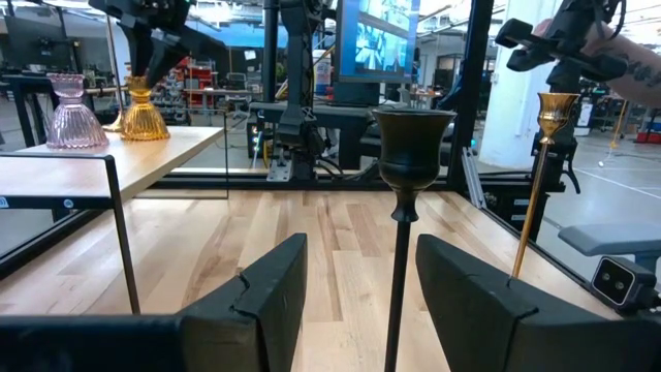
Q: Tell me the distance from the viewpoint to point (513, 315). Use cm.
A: Estimated at 5.9cm.
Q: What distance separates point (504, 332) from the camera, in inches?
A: Estimated at 2.4in.
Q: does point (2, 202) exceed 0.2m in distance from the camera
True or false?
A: true
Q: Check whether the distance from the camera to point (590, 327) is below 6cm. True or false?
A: true
